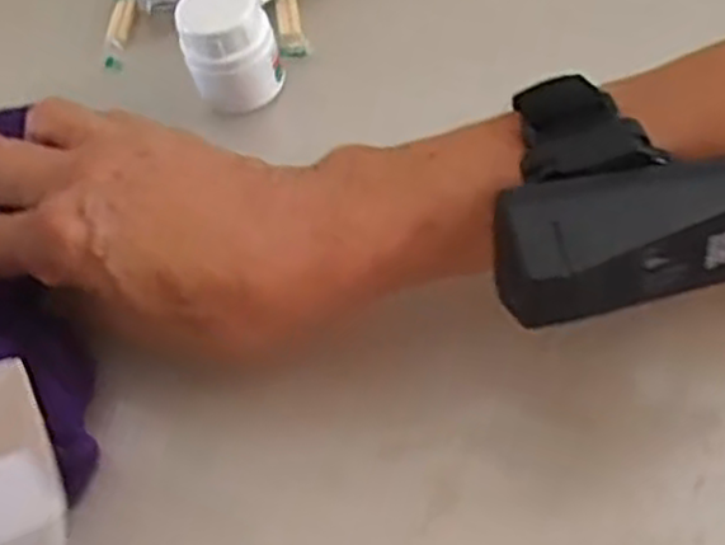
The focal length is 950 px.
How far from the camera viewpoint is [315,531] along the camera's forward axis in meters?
0.288

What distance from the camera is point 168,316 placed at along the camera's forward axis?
290 millimetres

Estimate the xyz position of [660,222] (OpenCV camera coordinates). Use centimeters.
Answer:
(7.4, -1.2, 23.8)

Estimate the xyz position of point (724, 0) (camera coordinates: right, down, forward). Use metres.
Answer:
(0.169, -0.127, 0.444)

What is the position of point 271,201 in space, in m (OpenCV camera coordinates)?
(-0.028, -0.022, 0.293)

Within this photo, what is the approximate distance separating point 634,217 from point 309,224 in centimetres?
9.5

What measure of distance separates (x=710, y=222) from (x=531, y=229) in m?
0.045

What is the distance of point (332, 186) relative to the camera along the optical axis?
0.290 m

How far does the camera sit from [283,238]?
0.283 m

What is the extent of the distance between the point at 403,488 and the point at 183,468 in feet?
0.231

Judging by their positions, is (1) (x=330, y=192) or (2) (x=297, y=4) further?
(2) (x=297, y=4)

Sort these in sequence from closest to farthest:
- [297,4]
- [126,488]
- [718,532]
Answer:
[718,532] → [126,488] → [297,4]

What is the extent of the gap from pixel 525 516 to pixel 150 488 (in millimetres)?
117

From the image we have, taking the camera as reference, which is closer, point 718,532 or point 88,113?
point 718,532

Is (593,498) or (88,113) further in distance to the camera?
(88,113)

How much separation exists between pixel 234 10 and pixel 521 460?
0.655 ft

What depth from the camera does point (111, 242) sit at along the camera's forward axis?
0.936 feet

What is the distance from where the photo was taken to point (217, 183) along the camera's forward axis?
11.76 inches

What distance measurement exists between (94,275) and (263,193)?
0.185 ft

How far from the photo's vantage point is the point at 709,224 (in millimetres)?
238

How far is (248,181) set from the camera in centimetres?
30.1

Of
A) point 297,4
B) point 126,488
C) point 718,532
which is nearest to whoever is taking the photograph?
point 718,532

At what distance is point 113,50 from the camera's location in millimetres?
424
